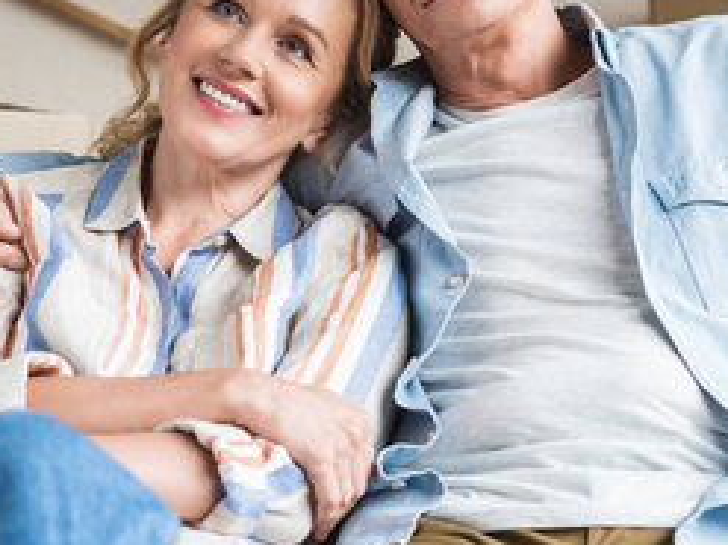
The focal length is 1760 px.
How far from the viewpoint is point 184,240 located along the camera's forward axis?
1369 mm

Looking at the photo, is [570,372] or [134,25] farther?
[134,25]

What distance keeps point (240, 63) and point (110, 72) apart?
5.56ft

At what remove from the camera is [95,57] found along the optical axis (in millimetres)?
2992

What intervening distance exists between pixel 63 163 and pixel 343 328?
1.13 ft

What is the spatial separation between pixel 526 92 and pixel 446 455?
1.12 ft

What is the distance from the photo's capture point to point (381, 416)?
1.30 meters

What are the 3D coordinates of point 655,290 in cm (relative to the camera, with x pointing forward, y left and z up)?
(130, -22, -1)

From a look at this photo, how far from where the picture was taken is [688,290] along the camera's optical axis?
1.31m

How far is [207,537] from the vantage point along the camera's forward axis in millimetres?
1142

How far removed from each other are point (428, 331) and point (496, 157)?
0.53 feet

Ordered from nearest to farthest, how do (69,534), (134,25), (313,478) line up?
(69,534), (313,478), (134,25)

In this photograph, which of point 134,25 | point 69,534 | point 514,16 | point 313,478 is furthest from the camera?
point 134,25

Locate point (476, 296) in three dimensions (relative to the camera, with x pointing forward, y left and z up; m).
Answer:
(1.34, -0.09, -0.02)

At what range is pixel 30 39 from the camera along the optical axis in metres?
3.02

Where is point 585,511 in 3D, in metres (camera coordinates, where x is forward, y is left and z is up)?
(1.22, -0.15, -0.16)

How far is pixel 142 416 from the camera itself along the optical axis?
121 centimetres

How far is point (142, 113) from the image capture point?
1.57 m

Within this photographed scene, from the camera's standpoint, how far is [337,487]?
1.21m

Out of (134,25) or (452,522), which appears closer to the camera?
(452,522)

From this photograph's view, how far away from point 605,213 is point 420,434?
8.9 inches

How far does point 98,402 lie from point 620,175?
435 mm

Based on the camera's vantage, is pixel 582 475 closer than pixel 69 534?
No
